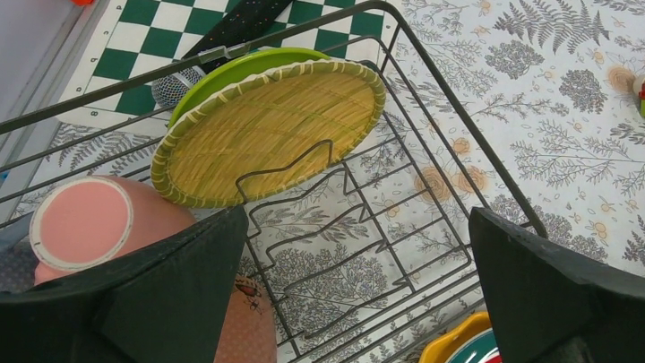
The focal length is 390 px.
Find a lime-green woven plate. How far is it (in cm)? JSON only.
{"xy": [253, 64], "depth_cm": 25.3}
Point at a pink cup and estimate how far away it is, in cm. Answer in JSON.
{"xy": [103, 216], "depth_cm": 22.7}
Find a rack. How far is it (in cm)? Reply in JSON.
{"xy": [331, 342], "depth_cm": 33.0}
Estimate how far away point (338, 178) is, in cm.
38.6
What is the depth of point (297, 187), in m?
0.38
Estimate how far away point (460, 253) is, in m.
0.37
